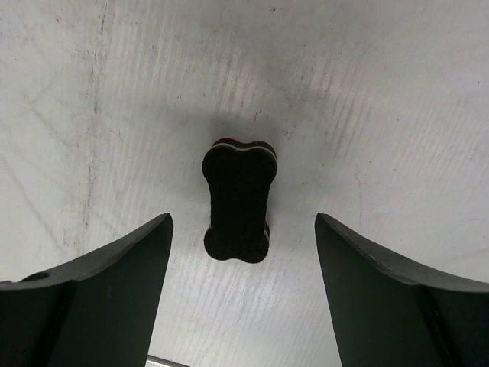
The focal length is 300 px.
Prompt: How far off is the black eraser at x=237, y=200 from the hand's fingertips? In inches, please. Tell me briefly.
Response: 0.8 inches, roughly.

